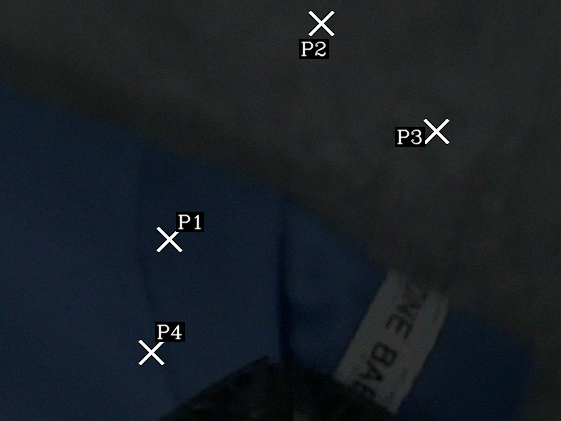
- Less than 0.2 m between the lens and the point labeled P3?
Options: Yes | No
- Yes
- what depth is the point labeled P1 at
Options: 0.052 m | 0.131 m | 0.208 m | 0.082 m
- 0.131 m
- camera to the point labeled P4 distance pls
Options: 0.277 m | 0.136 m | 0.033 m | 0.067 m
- 0.136 m
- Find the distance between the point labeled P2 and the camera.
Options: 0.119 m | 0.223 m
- 0.119 m
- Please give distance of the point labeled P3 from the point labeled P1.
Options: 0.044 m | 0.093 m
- 0.044 m
